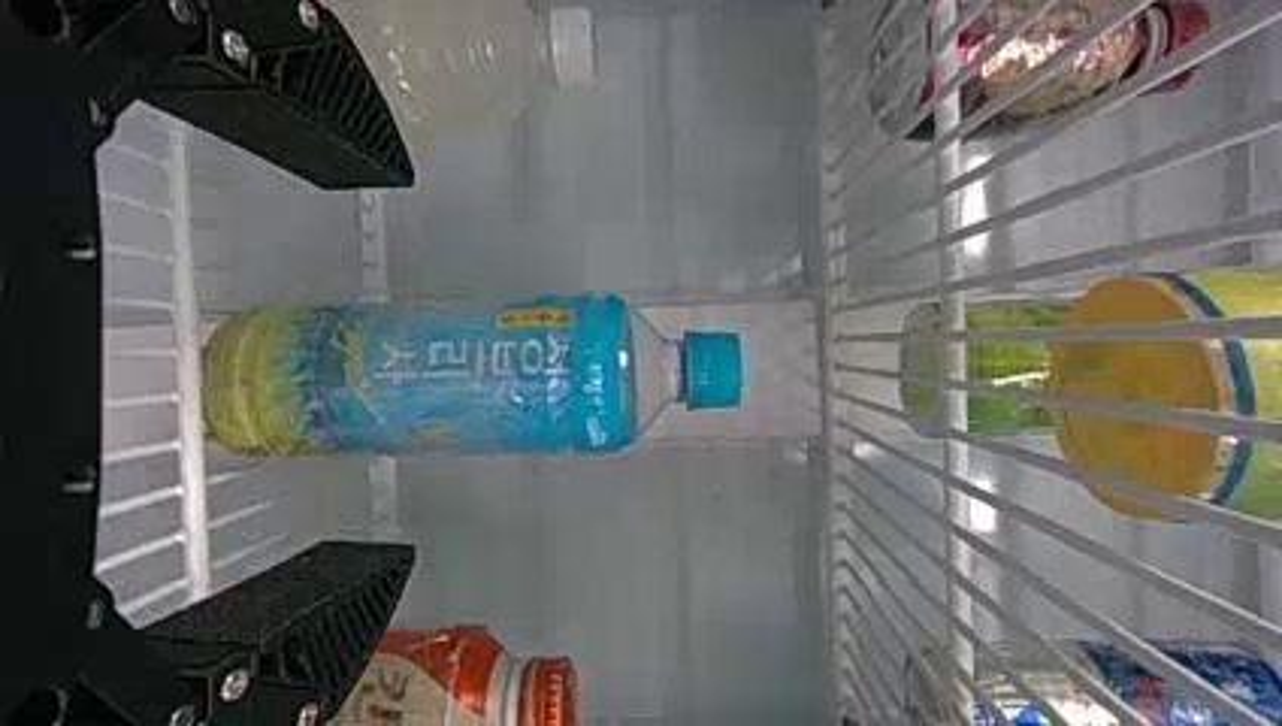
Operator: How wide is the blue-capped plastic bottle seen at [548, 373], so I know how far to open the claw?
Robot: 5.1 cm.
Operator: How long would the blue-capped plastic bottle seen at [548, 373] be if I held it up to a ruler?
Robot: 20.3 cm.
